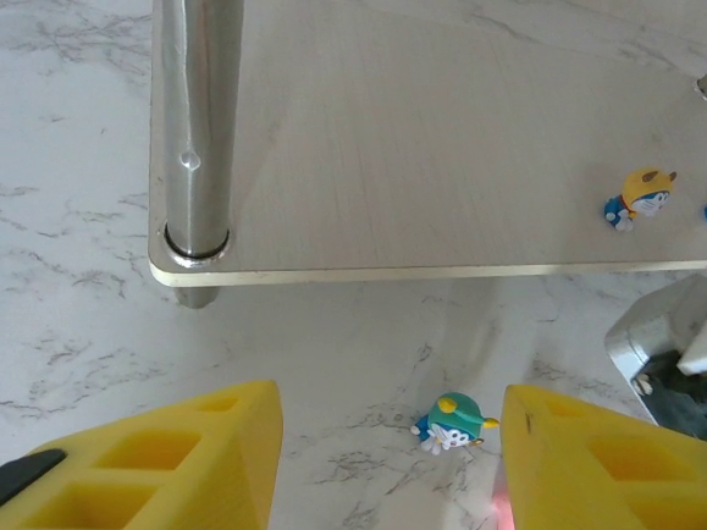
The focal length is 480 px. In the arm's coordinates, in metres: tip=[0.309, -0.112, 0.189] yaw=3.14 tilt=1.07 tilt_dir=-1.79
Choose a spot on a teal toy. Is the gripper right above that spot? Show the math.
Teal toy: pixel (454, 421)
Going straight down, the gripper lands at: (265, 475)
Gap right in the picture ≈ 0.088 m
Gap up in the picture ≈ 0.026 m
Picture right, in the arm's axes = (cos(yaw), sin(yaw)) = (cos(3.14), sin(3.14)) = (-1.000, 0.002)
Picture up, in the arm's axes = (-sin(yaw), cos(yaw)) = (-0.002, -1.000)
Move = gap right × picture right + gap up × picture up = 0.088 × (-1.000, 0.002) + 0.026 × (-0.002, -1.000) = (-0.088, -0.026) m
Target = tip + move = (0.309, -0.112) + (-0.088, -0.026) = (0.221, -0.138) m
Length of the move = √((-0.088)² + (-0.026)²) = 0.092 m
Lined up (within 0.02 m)? 0.092 ≥ 0.02, so no
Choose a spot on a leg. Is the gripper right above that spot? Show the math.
Leg: pixel (202, 104)
Going straight down, the gripper lands at: (265, 475)
Gap right in the picture ≈ -0.051 m
Gap up in the picture ≈ 0.081 m
Picture right, in the arm's axes = (cos(yaw), sin(yaw)) = (cos(3.14), sin(3.14)) = (-1.000, 0.002)
Picture up, in the arm's axes = (-sin(yaw), cos(yaw)) = (-0.002, -1.000)
Move = gap right × picture right + gap up × picture up = -0.051 × (-1.000, 0.002) + 0.081 × (-0.002, -1.000) = (0.051, -0.081) m
Target = tip + move = (0.309, -0.112) + (0.051, -0.081) = (0.360, -0.193) m
Length of the move = √(0.051² + (-0.081)²) = 0.096 m
Lined up (within 0.02 m)? 0.096 ≥ 0.02, so no
